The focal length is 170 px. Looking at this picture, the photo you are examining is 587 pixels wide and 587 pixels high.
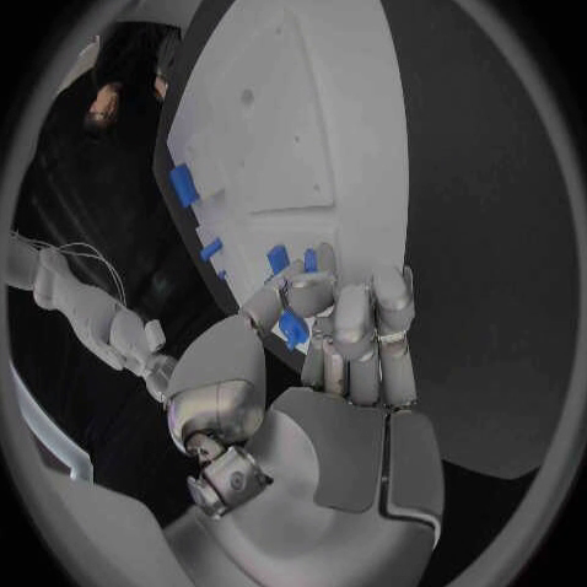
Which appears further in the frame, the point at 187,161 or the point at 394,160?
the point at 187,161

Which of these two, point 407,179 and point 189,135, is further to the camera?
point 189,135

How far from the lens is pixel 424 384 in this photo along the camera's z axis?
148mm

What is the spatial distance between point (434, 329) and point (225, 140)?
0.25 meters

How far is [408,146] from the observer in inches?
2.62

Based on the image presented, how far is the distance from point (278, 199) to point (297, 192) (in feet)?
0.08

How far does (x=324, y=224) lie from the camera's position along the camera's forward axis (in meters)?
0.13

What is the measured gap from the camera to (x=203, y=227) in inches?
11.86

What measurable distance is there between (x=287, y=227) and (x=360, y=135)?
0.09 metres

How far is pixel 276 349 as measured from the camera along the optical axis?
18.49 inches

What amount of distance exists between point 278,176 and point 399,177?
3.58 inches

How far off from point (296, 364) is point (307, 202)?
36.2 centimetres

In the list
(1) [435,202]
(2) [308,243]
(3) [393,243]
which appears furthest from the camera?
(2) [308,243]

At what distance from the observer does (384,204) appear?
0.298ft

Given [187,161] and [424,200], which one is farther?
[187,161]

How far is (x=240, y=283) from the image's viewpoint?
0.31 meters

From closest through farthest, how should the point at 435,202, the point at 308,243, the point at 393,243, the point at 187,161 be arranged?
1. the point at 435,202
2. the point at 393,243
3. the point at 308,243
4. the point at 187,161

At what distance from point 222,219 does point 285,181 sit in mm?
151

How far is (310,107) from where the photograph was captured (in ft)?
0.26

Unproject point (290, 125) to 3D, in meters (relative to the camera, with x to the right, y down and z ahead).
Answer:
(-0.002, -0.093, 0.093)

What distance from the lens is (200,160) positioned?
6.96 inches

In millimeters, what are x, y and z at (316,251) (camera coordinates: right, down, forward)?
(18, -27, 133)

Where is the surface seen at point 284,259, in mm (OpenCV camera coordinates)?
(-9, -26, 162)
